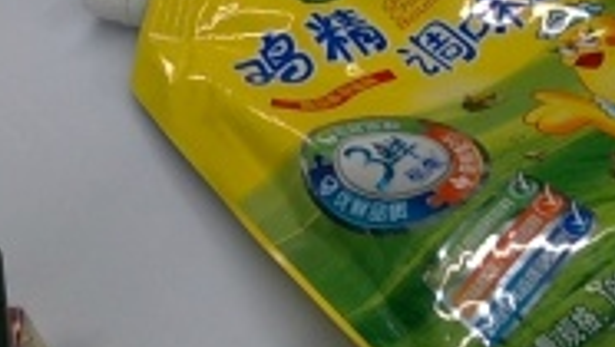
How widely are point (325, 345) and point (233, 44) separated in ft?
0.303

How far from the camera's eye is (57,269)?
17.1 cm

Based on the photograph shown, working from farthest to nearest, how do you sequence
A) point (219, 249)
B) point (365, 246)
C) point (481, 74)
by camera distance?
1. point (481, 74)
2. point (219, 249)
3. point (365, 246)

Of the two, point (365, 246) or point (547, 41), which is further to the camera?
point (547, 41)

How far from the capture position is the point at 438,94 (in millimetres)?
192

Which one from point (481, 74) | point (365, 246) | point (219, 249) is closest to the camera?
point (365, 246)

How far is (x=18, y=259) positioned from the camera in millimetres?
172

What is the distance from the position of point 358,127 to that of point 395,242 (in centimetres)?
3.7

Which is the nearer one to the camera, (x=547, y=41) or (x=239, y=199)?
(x=239, y=199)

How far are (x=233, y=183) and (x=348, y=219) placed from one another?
0.108 feet

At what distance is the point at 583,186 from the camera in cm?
15.5

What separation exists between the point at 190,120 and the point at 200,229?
0.030 meters

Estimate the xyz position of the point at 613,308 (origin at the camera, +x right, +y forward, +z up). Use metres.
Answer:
(0.057, 0.137, -0.026)

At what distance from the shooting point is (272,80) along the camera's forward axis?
19.6 centimetres

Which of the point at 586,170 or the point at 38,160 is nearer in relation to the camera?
the point at 586,170

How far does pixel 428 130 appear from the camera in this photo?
177 millimetres

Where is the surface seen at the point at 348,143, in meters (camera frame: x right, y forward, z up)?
(0.009, 0.172, 0.007)

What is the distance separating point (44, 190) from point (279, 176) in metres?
0.065

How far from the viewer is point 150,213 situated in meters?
0.183

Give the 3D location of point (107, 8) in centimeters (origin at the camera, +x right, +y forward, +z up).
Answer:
(-6.1, 21.7, 5.0)

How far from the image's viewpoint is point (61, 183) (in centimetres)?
18.8

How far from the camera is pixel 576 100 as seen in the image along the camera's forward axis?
0.183 metres

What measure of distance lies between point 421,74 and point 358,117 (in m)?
0.028
